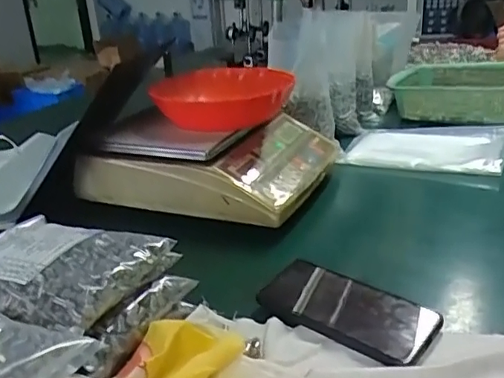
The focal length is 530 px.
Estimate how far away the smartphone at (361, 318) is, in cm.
50.2
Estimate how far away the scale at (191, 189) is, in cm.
79.7
